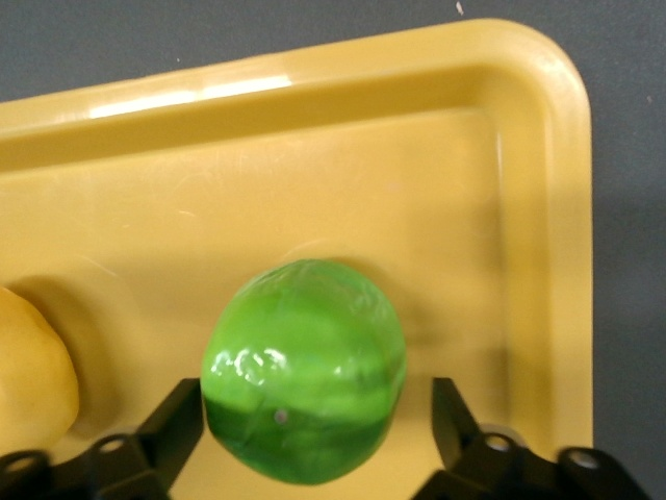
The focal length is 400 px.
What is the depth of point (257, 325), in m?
0.128
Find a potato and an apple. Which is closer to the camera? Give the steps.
Potato: at (31, 376), depth ≈ 17.6 cm
Apple: at (304, 369), depth ≈ 12.2 cm
Depths: 12.2 < 17.6
Closer: apple
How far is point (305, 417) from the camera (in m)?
0.122
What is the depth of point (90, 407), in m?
0.217
